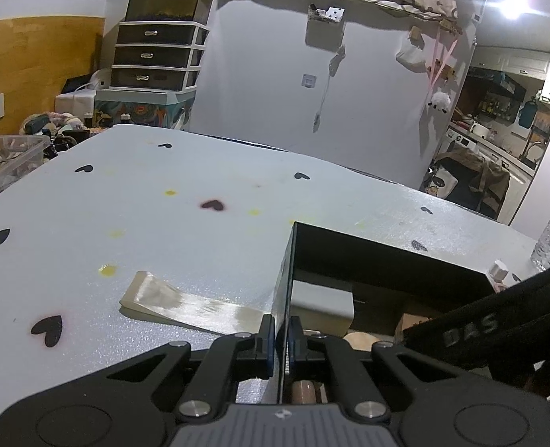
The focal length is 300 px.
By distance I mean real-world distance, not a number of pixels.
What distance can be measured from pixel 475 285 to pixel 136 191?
0.40 meters

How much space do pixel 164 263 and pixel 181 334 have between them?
3.16 inches

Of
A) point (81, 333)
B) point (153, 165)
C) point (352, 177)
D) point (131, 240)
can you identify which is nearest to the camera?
point (81, 333)

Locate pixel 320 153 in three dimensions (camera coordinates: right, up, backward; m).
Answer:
(0.202, 0.313, -1.301)

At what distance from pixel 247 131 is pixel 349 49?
574mm

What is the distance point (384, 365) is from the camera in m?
0.08

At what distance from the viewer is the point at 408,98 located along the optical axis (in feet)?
3.73

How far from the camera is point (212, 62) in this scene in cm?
113.9

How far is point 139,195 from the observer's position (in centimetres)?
34.5

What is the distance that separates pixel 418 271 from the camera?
239 mm

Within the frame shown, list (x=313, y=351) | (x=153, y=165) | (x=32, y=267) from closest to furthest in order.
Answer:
(x=313, y=351) → (x=32, y=267) → (x=153, y=165)

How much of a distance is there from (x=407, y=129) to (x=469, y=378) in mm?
1354

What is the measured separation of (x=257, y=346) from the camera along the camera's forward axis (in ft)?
0.33

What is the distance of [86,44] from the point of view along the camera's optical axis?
0.95m

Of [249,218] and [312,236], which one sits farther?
[249,218]

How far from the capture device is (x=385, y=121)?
1.20 m

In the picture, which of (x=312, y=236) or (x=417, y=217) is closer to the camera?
(x=312, y=236)

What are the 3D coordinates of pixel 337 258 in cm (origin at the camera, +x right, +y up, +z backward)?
(5.1, -2.8, -23.9)

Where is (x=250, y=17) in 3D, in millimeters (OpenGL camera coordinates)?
(-106, 870, -1028)

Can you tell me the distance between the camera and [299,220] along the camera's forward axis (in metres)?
0.38

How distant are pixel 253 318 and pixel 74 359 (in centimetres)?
14.0

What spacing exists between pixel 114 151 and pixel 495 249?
28.71 inches

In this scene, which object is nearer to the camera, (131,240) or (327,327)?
(327,327)
